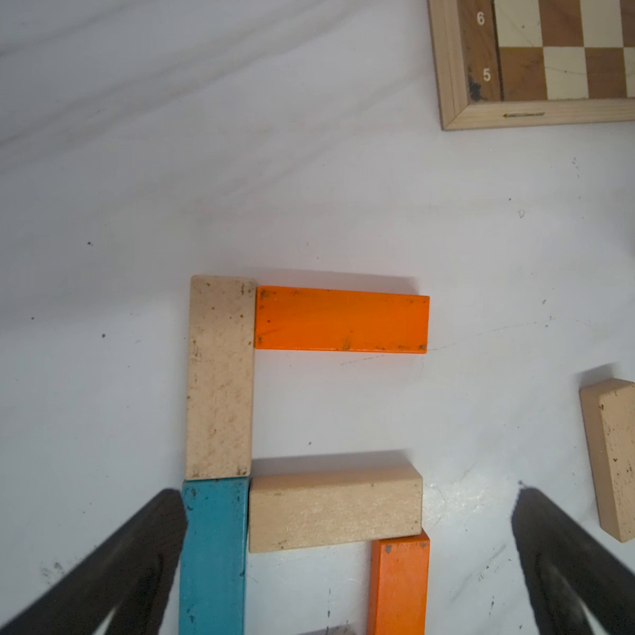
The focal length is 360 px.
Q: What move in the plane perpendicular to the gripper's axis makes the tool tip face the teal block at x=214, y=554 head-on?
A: Go 2.5 inches left and 3.3 inches down.
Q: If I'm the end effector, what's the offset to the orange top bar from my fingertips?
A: Move 0.2 inches left, 0.1 inches up and 3.8 inches forward.
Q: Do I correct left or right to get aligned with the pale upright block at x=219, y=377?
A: From what I can see, left.
